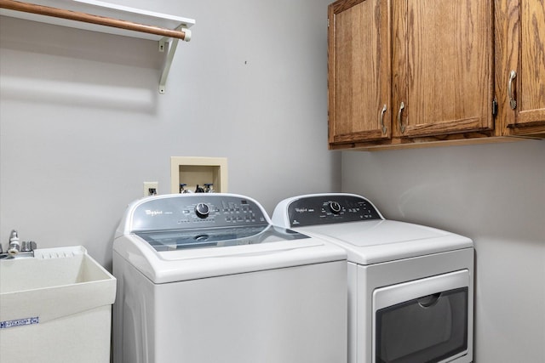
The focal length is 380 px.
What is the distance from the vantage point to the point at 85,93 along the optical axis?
1.59 metres

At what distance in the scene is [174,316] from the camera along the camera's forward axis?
98cm

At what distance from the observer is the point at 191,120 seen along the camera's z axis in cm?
183

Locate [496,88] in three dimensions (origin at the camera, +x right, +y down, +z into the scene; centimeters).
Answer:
(76, -32, 129)

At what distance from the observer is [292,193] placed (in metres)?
2.16

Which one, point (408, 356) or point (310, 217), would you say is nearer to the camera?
point (408, 356)

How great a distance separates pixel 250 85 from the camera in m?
2.01

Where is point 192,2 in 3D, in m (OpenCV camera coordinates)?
(-0.39, -0.87, 1.83)

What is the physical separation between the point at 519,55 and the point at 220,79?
1.27 meters

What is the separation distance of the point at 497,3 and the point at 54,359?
1.73m

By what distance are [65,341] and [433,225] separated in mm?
1578

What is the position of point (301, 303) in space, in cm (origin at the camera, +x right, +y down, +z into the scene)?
(9, 37, 116)

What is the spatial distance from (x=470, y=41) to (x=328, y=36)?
31.0 inches

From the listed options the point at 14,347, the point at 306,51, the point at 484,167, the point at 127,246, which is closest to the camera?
the point at 14,347

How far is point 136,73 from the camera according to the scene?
1700 mm

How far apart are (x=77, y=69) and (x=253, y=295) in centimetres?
120

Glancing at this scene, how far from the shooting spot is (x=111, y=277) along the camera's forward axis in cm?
112

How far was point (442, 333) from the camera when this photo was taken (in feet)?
4.97

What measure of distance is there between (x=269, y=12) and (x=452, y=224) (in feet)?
4.75

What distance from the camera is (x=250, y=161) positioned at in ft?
6.59

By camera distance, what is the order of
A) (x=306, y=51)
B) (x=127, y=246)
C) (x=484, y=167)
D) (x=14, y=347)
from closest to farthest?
1. (x=14, y=347)
2. (x=127, y=246)
3. (x=484, y=167)
4. (x=306, y=51)

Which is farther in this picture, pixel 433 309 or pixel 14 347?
pixel 433 309
